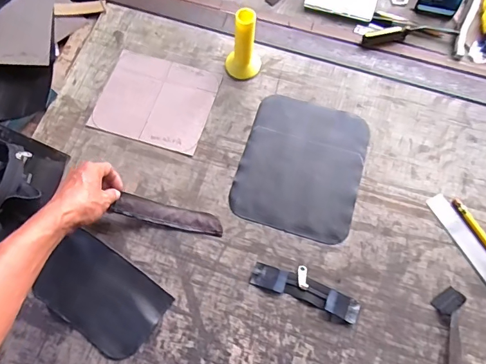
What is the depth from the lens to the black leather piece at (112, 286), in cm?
57.1
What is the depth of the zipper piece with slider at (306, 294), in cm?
57.5
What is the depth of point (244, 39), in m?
0.640
